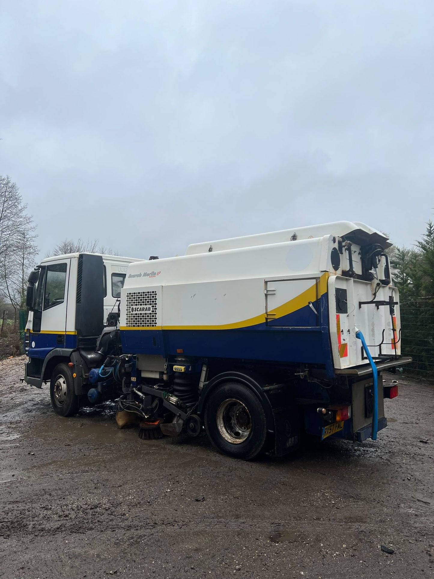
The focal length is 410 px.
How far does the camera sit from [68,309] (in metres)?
7.32

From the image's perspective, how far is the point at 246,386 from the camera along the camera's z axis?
4.89 meters

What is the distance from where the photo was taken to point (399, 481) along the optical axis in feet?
14.5

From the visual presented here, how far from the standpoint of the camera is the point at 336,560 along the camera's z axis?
9.71 ft

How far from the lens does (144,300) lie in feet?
19.8

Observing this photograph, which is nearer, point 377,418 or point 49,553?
point 49,553

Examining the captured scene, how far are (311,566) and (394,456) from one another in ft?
9.31

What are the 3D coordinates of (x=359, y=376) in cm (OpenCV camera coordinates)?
(167, 102, 476)

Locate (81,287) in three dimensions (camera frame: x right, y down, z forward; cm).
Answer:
(-240, -4, 722)

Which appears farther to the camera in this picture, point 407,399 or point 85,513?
point 407,399

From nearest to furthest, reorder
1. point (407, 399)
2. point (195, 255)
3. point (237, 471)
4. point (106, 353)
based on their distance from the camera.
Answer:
point (237, 471) < point (195, 255) < point (106, 353) < point (407, 399)

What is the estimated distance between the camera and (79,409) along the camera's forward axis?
7.59 m

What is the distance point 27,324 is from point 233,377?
5.20 m

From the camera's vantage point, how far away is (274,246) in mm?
4820

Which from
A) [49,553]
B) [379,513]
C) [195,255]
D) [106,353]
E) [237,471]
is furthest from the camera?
[106,353]

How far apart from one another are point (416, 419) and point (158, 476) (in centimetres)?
498

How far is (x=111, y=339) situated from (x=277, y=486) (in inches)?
158

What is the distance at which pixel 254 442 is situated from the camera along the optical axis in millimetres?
4797

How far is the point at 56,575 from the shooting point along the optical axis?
112 inches

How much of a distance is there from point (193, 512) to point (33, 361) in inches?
222

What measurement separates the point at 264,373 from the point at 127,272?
2756 mm

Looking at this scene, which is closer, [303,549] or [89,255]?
[303,549]

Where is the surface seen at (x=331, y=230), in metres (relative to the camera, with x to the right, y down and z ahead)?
(1.38, -0.70, 4.88)
